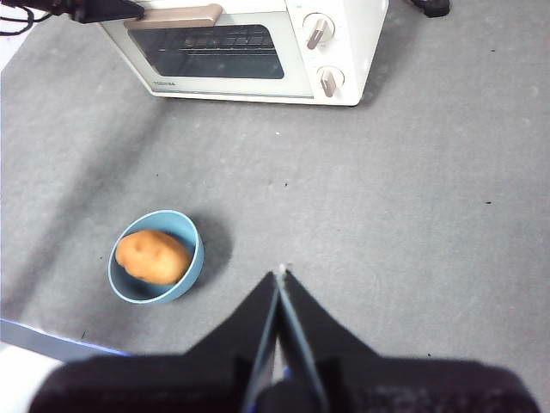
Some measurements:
Operator: Find the distance between the bowl at [185, 259] and the camera. Measure in millimeters. A rough figure will do.
Robot: roughly 481mm
Operator: How far away from the viewer does the surface at [314, 175] sit, in millimeters? A rough figure will do.
Robot: roughly 530mm
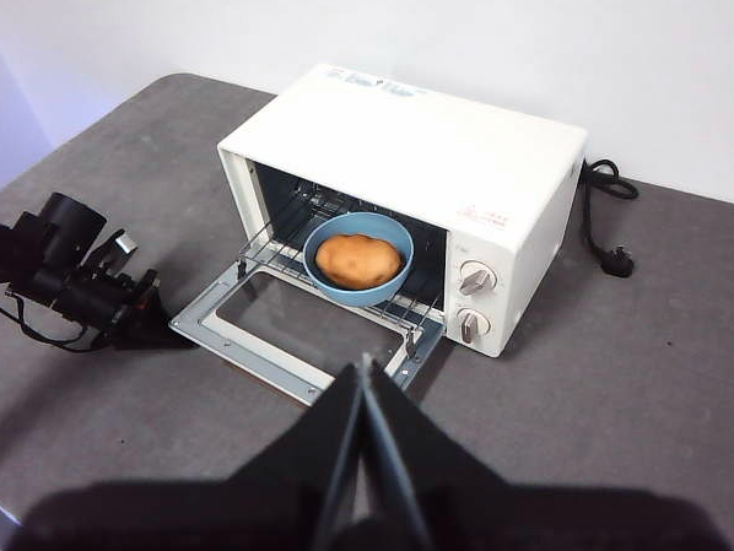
Operator: Find the distance between the blue bowl at [359, 259] and the camera. Measure in millimeters. A rough figure will do.
Robot: roughly 589mm
Operator: How far away from the viewer does the surface at [345, 530] sit, in millimeters? A rough figure will do.
Robot: roughly 103mm
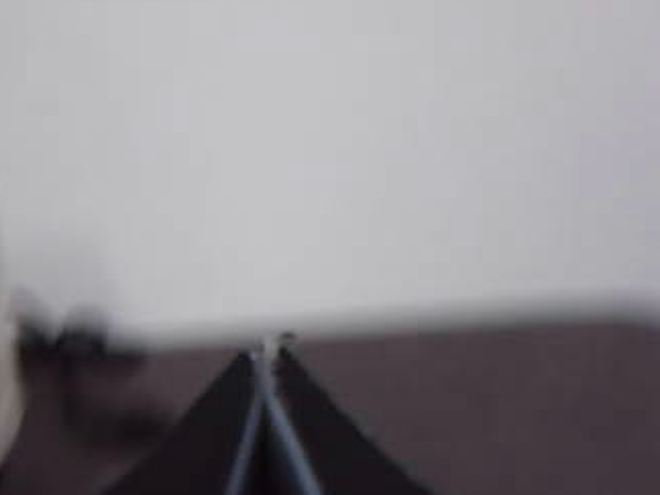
Operator: Find the distance between the surface at [475, 280] and the camera. Measure in millimeters. A rough figure will do.
Robot: roughly 839mm
Operator: How far away from the viewer does the surface at [221, 60] sit, in millimeters? A rough figure will do.
Robot: roughly 746mm
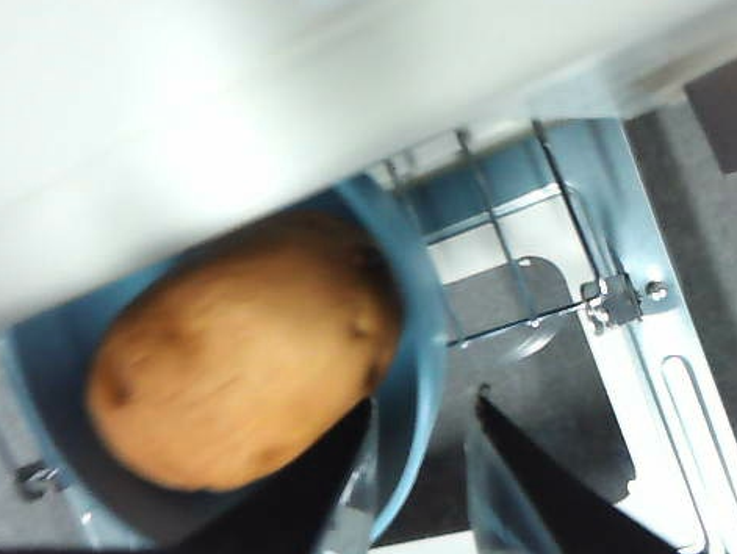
Operator: Find the distance between the orange-brown potato at [238, 376] and the camera. Measure in millimeters. A rough figure will do.
Robot: roughly 151mm
Operator: How far away from the viewer does the surface at [248, 318] sit, in millimeters? A rough figure will do.
Robot: roughly 149mm
